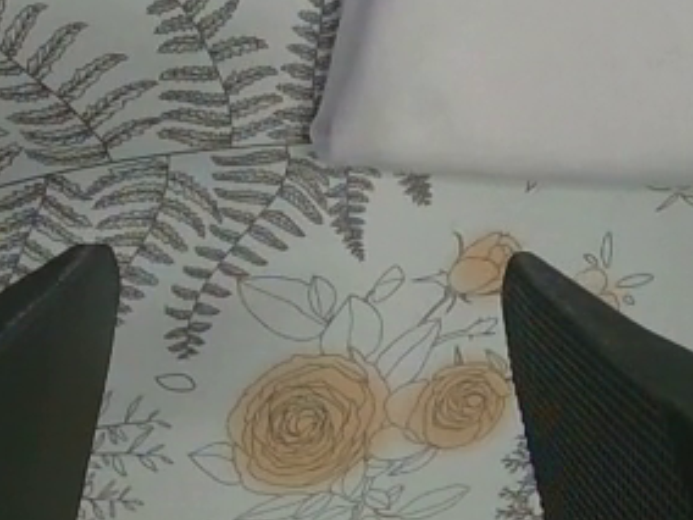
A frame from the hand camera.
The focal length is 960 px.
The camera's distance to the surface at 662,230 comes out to 246 mm.
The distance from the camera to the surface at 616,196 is 236 mm.
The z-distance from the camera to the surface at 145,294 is 204 mm.
